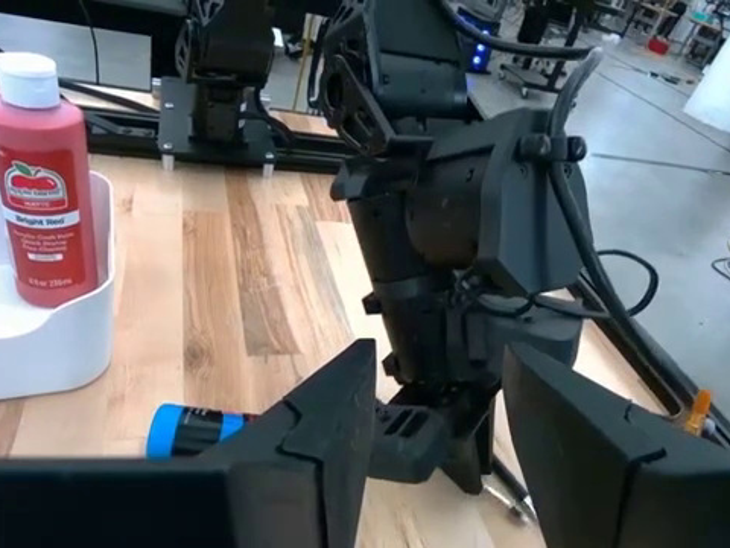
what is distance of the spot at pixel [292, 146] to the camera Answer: The camera is 0.623 meters from the spot at pixel [292, 146].
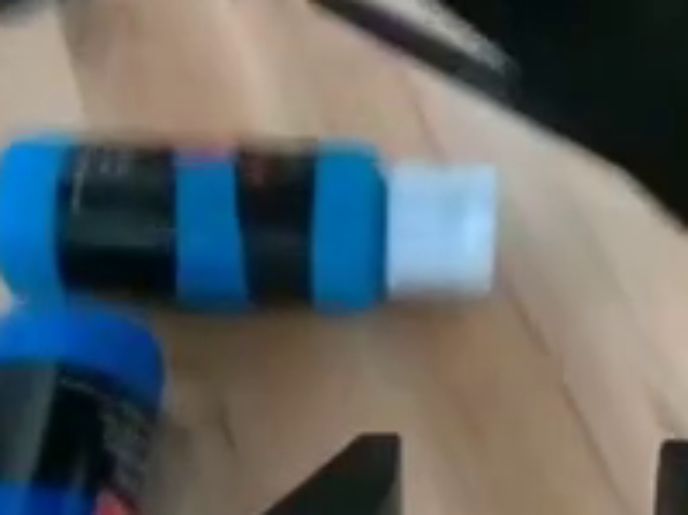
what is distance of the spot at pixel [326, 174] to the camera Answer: The camera is 0.224 meters from the spot at pixel [326, 174].
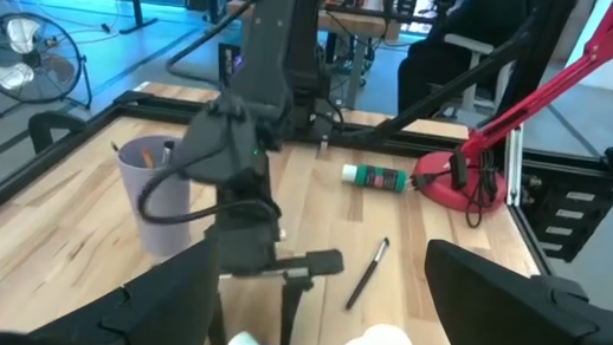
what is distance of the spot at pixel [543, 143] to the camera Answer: The camera is 2.777 meters from the spot at pixel [543, 143].
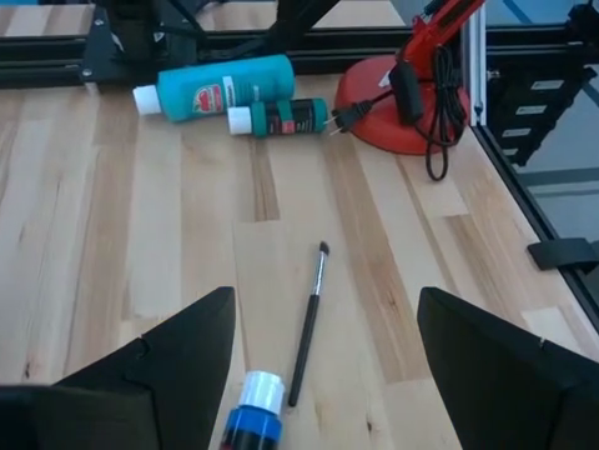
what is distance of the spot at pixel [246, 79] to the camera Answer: The camera is 0.413 meters from the spot at pixel [246, 79].
